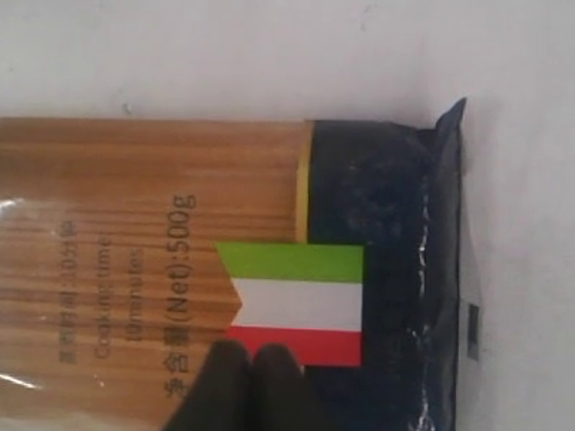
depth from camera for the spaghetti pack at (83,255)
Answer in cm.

around 17.3 cm

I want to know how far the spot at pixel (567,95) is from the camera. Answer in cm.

around 18.2 cm

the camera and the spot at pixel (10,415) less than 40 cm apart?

yep

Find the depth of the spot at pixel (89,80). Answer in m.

around 0.199 m

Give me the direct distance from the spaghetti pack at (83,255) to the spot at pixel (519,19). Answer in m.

around 0.124 m

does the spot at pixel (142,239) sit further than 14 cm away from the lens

yep

